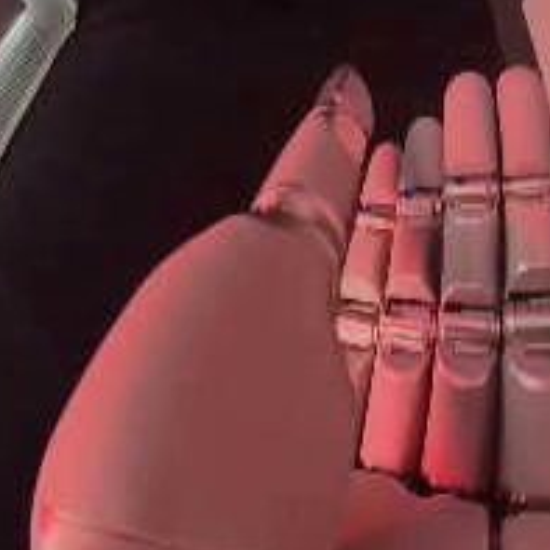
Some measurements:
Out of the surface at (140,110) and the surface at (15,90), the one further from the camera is the surface at (15,90).
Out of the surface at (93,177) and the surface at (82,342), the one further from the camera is the surface at (93,177).
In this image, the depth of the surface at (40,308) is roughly 97 cm.
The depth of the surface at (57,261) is 100 cm.
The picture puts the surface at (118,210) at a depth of 97 cm.
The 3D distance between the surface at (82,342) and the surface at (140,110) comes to 58 cm.
